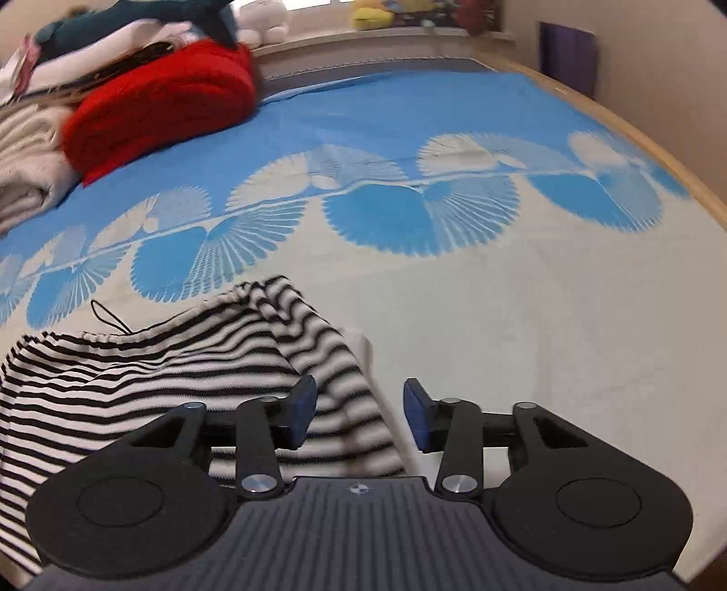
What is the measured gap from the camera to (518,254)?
334 millimetres

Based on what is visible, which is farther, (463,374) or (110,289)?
(110,289)

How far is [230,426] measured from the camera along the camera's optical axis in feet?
0.28

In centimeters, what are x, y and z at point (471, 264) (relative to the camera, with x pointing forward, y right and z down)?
(33.4, 11.4, -4.3)

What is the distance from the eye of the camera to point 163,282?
1.246 ft

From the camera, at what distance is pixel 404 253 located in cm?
35.4

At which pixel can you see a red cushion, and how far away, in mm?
[167, 105], 626 mm

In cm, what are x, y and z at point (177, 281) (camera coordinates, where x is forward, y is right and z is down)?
(37.6, -22.5, -3.0)

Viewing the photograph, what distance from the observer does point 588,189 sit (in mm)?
398

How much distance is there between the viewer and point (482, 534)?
44 millimetres

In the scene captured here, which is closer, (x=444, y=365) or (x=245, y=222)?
(x=444, y=365)

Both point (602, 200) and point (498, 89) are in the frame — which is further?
point (498, 89)

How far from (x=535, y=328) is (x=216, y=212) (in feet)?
1.46

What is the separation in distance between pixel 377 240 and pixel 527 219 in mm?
187

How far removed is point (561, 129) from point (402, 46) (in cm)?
79.5

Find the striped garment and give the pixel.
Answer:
(159,368)

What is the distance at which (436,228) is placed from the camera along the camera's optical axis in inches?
14.71

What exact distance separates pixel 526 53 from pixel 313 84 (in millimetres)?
851

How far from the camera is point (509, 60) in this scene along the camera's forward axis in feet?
2.75

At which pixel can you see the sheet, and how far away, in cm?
[522,318], 28.5 cm
